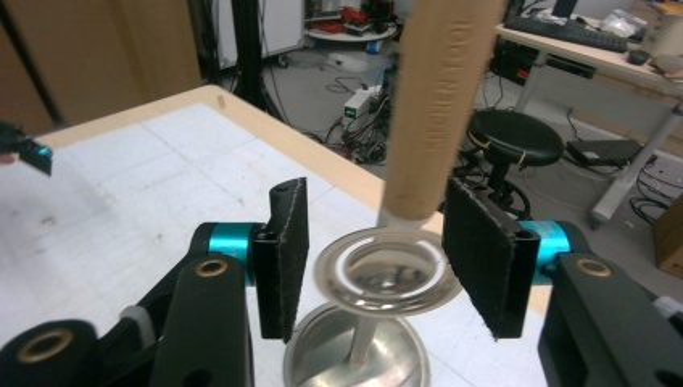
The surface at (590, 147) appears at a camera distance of 1.9 m.
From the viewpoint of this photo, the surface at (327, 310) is 0.4 m away.
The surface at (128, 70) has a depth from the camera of 1.7 m.
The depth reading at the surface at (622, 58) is 1.2 m.
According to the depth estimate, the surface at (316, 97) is 2.2 m from the camera.
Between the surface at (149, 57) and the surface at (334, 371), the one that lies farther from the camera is the surface at (149, 57).
